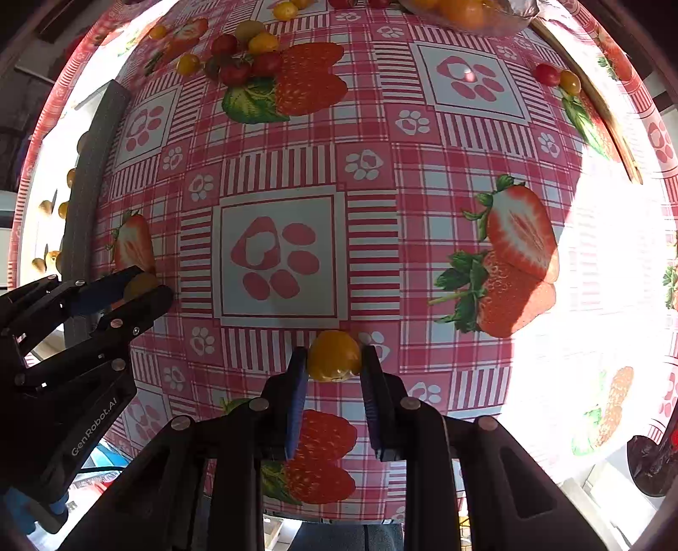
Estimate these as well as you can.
A grasp on the shiny yellow-orange tomato requires a jaw opening of about 2.3 cm.
The range from the camera to the shiny yellow-orange tomato is 10.6 cm.
